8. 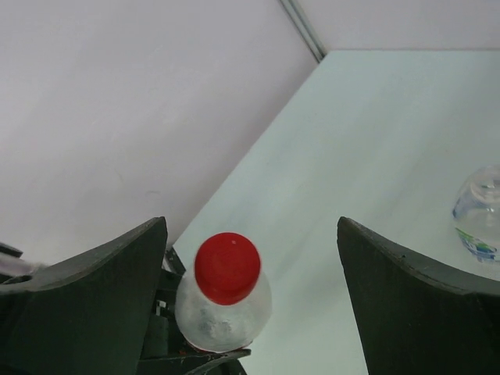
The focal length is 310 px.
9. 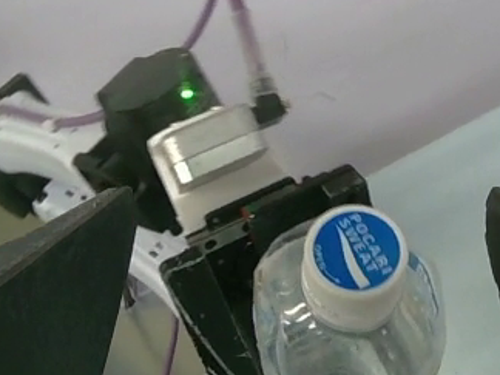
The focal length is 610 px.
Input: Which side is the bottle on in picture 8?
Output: right
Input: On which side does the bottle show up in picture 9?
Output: right
